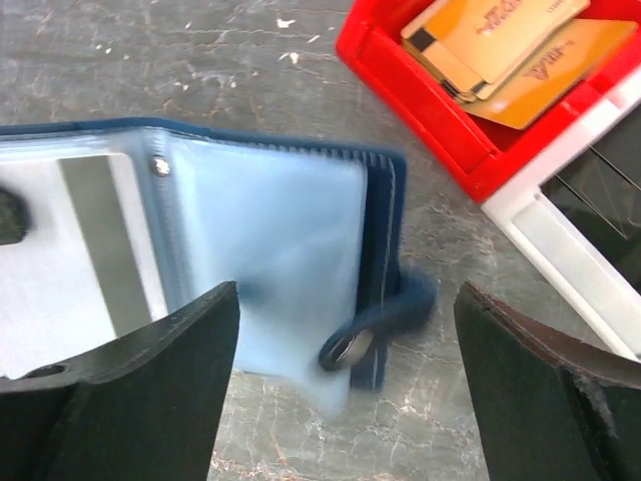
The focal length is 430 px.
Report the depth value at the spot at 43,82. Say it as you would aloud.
thirty centimetres
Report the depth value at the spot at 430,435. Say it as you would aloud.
twenty-three centimetres
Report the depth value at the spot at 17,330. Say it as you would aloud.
fifteen centimetres
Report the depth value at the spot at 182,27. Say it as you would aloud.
twenty-nine centimetres
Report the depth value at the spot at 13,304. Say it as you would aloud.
fourteen centimetres
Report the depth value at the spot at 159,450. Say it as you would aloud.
nine centimetres
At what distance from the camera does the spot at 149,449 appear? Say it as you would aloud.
nine centimetres
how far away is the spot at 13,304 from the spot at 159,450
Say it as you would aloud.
eight centimetres
